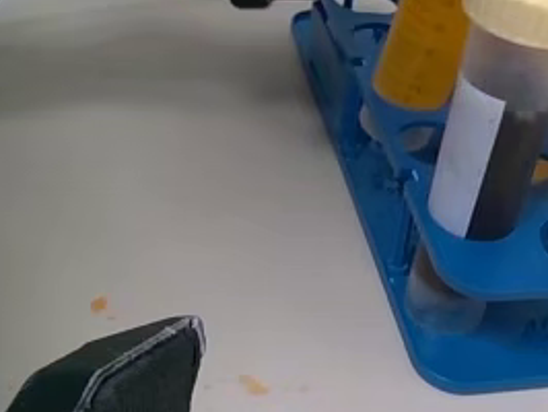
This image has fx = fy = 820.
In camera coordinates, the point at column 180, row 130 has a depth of 13 in.
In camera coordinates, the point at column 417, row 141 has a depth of 11 in.
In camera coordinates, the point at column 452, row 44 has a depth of 11 in.
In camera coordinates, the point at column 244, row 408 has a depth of 9 in.
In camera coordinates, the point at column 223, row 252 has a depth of 11 in.
